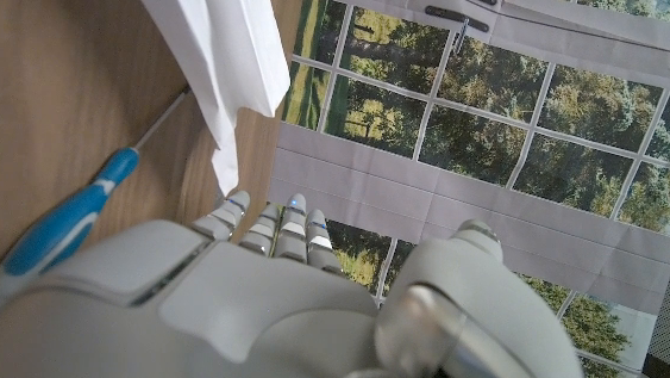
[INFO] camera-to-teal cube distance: teal cube not found
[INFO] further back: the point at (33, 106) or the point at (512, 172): the point at (512, 172)
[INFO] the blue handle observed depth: 0.098 m
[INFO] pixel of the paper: (219, 43)
